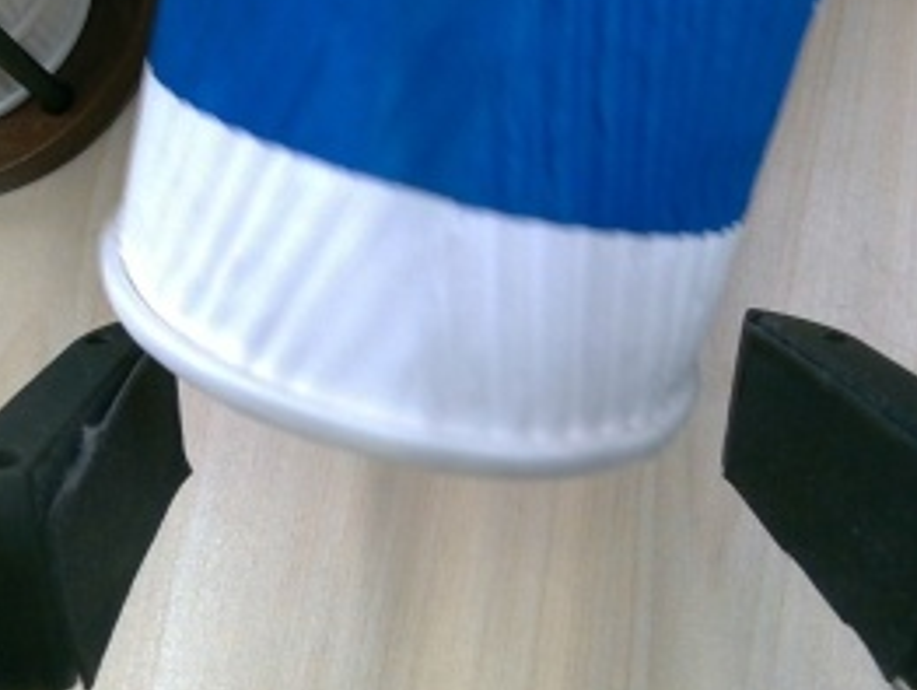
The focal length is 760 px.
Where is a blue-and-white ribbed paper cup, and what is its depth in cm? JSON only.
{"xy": [467, 75], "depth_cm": 6.1}
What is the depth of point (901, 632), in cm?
6.1
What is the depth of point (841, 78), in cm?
18.8
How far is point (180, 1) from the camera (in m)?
0.071
